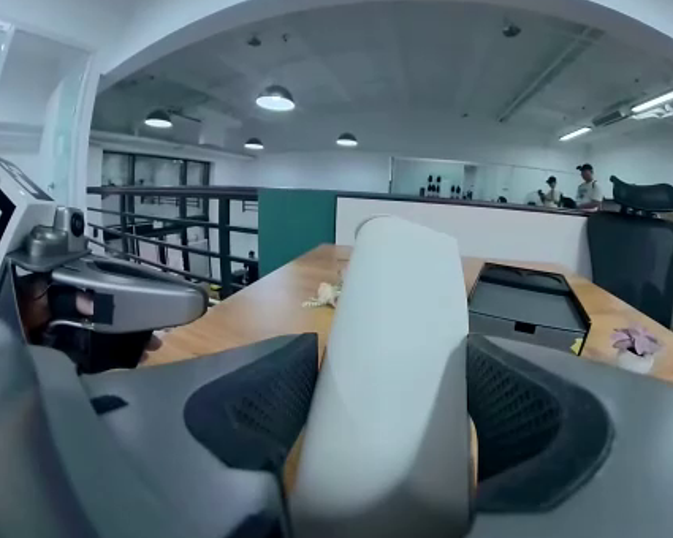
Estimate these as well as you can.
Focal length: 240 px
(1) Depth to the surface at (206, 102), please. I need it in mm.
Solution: Roughly 4491 mm.
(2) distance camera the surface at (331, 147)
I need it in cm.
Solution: 556.4 cm.
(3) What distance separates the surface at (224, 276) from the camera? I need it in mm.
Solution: About 1482 mm.
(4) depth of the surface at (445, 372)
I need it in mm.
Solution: That's 89 mm.
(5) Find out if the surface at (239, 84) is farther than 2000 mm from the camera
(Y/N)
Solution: Y.
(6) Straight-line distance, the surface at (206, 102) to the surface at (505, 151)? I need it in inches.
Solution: The distance is about 281.1 in.
